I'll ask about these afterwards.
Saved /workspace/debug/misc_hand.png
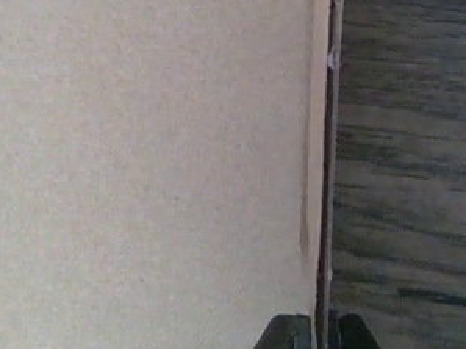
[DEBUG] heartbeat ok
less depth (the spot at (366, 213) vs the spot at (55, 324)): The spot at (366, 213).
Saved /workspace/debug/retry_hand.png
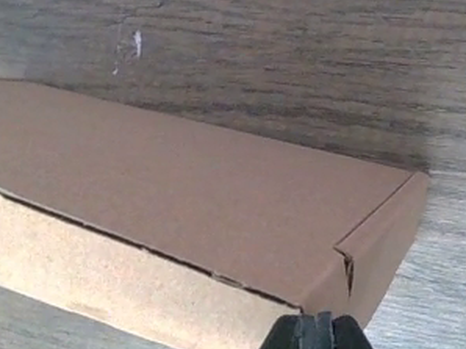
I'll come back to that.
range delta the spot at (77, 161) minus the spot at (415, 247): -71 mm.
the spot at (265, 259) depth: 117 mm.
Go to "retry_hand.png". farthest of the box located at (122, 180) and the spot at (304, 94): The spot at (304, 94).
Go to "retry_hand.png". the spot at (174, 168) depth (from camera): 179 mm.
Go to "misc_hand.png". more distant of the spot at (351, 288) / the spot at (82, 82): The spot at (82, 82).
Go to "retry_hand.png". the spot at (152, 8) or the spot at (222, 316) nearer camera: The spot at (222, 316).
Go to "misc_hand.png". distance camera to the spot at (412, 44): 125 mm.
